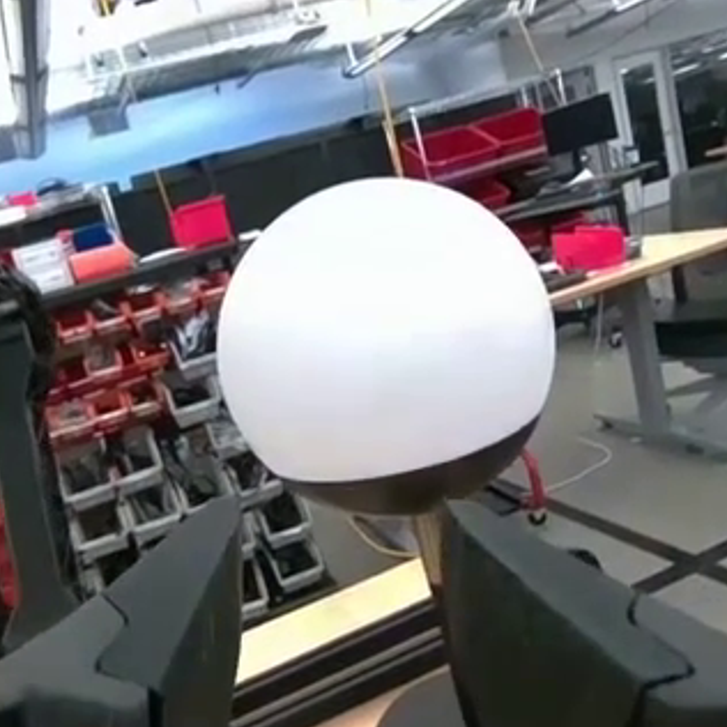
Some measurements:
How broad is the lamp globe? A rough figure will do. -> 0.19 m
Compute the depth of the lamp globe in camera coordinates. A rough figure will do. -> 0.38 m
